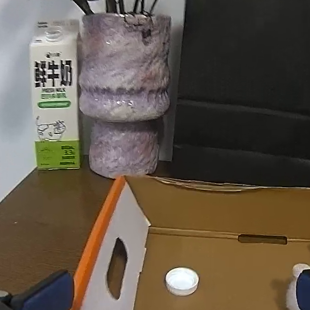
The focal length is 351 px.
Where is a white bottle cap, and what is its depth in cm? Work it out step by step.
Position in the image: (182, 280)
Endpoints: (164, 281), (198, 281)
Size in pixels = 198 - 164 = 34 px
True size: about 3.2 cm
Distance from the camera = focal length * true size / size in pixels = 351 * 3.2 / 34 = 33.0 cm
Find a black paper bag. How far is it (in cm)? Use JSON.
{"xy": [270, 74], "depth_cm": 44.0}
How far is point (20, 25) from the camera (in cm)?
53.7
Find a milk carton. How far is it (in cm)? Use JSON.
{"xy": [55, 103], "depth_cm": 49.4}
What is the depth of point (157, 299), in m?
0.305
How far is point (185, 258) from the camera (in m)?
0.364
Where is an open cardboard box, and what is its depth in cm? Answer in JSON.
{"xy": [132, 242], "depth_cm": 33.6}
